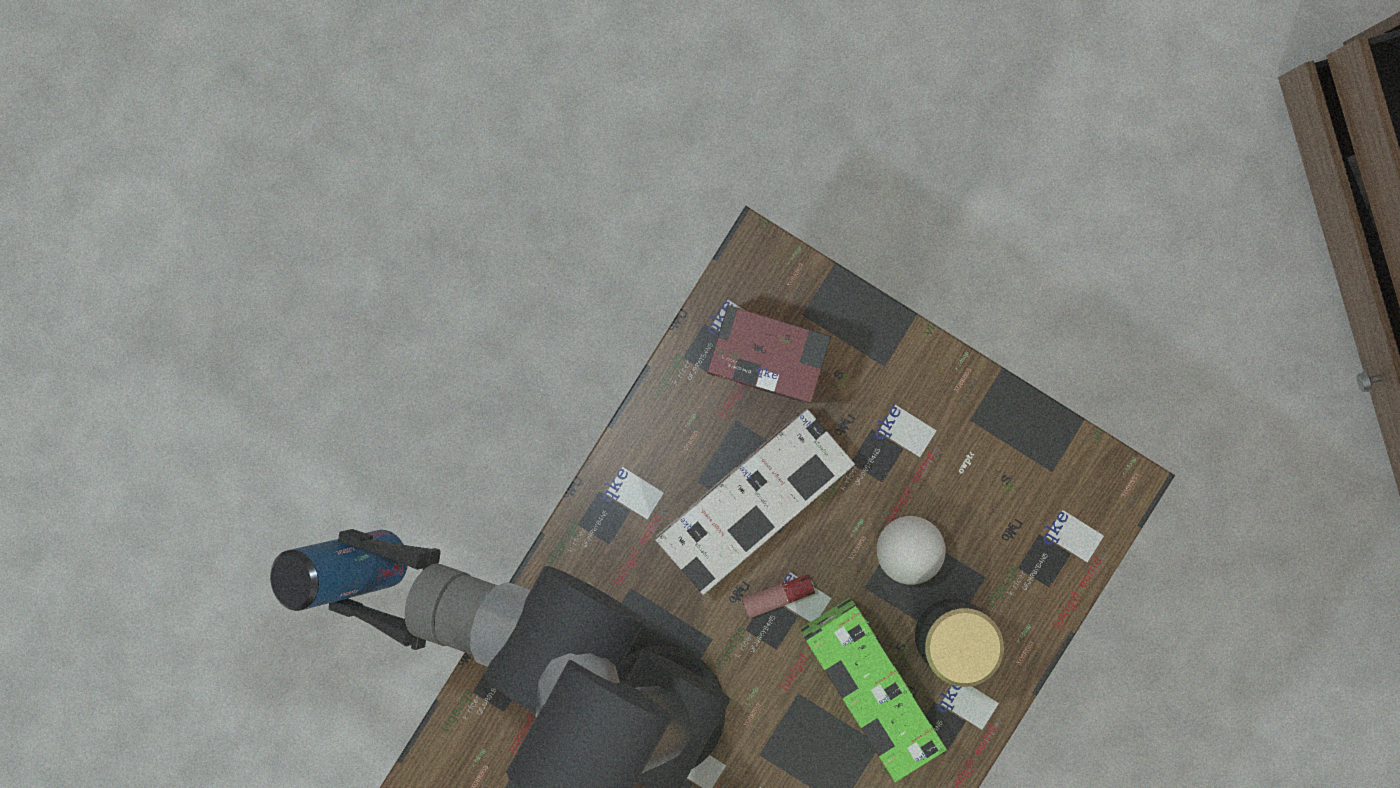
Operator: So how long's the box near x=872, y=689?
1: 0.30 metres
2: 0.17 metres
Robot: 2
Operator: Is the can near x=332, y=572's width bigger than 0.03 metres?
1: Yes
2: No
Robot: 1
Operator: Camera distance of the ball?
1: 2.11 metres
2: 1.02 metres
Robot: 1
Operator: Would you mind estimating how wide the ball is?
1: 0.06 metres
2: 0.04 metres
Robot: 1
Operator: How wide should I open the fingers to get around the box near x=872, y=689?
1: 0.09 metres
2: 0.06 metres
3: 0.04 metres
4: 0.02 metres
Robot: 2
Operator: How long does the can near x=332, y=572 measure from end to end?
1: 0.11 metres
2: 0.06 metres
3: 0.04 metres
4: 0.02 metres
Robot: 1
